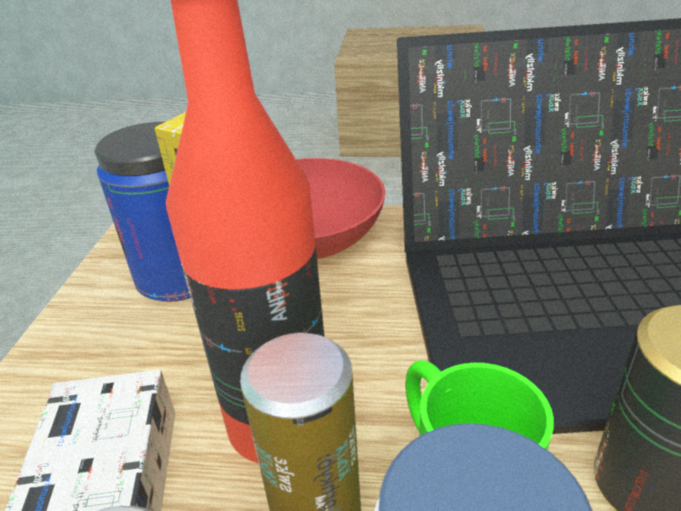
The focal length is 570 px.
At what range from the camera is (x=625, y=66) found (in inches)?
20.00

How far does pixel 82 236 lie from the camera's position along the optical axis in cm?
217.3

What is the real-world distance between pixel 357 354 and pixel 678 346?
0.777 feet

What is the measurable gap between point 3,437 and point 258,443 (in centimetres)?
24.8

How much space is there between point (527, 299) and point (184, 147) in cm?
32.5

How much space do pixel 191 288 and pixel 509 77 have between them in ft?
1.156

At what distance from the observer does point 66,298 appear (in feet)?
1.771

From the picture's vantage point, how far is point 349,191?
0.626m

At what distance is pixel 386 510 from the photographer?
0.191 metres

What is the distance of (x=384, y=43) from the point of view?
8.347ft

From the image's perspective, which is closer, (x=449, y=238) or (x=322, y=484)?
(x=322, y=484)

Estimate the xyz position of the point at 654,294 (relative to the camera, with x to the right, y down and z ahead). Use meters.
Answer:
(0.264, 0.033, 0.480)

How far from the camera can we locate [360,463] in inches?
14.83

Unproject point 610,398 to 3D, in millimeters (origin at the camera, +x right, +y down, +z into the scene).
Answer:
(187, 99, 394)

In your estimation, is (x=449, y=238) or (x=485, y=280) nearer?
(x=485, y=280)

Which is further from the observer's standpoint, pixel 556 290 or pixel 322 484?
pixel 556 290

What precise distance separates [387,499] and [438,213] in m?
0.375

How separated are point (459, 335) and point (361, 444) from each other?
4.76 inches

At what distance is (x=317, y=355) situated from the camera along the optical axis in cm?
27.3

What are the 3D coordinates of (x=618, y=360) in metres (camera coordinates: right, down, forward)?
(0.206, 0.078, 0.422)

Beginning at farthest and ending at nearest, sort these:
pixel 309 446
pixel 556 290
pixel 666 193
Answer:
pixel 666 193 → pixel 556 290 → pixel 309 446

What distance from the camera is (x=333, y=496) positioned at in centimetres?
29.1

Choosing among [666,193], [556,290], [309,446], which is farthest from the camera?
[666,193]
